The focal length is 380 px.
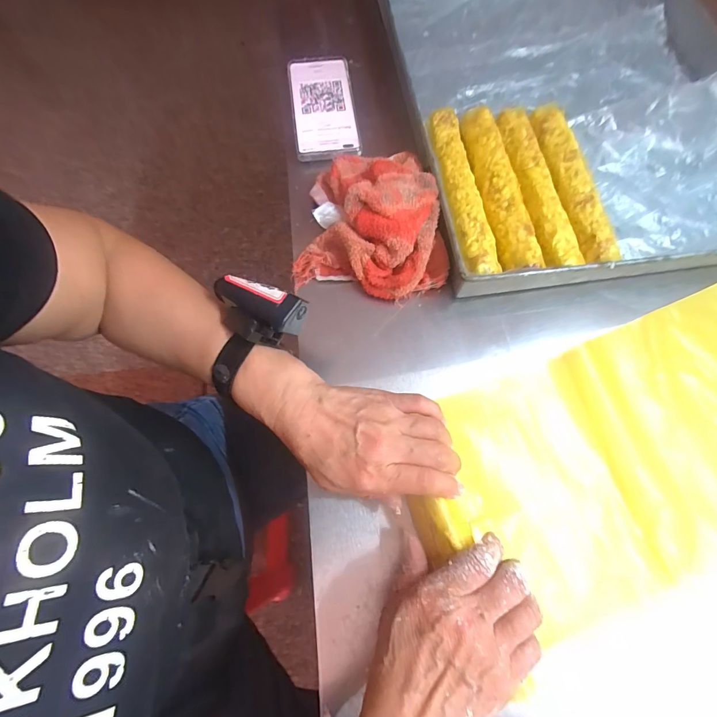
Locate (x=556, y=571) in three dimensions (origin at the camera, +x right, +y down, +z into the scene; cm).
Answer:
(16.1, 17.3, 31.1)

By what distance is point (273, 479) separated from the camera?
1.620ft

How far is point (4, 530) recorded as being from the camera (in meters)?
0.16

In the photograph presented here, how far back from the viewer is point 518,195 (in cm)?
39.8

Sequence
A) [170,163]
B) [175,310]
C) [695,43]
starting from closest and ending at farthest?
[175,310]
[695,43]
[170,163]

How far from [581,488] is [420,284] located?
9.23 inches

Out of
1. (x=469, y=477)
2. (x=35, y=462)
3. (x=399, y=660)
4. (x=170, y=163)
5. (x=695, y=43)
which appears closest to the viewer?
(x=35, y=462)

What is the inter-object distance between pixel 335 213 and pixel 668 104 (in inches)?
15.60

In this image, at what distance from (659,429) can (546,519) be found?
13.7cm

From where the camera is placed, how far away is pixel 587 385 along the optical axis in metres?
0.35

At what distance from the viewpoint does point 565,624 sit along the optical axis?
305 mm

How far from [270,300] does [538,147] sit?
0.35 m

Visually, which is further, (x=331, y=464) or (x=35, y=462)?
(x=331, y=464)

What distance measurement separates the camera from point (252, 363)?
0.30 meters

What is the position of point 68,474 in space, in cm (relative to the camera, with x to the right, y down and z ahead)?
(-13.7, 5.5, 18.0)

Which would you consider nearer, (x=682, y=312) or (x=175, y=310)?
(x=175, y=310)

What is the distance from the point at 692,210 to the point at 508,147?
217 millimetres

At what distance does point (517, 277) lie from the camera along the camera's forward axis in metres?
0.36

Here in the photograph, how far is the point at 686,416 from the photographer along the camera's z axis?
35.2cm

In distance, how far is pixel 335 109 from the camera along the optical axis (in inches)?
18.15

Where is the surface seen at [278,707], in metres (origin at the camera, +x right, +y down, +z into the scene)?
(-0.097, 0.420, 0.461)

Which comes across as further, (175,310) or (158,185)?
(158,185)

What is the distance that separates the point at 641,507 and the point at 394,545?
212 millimetres
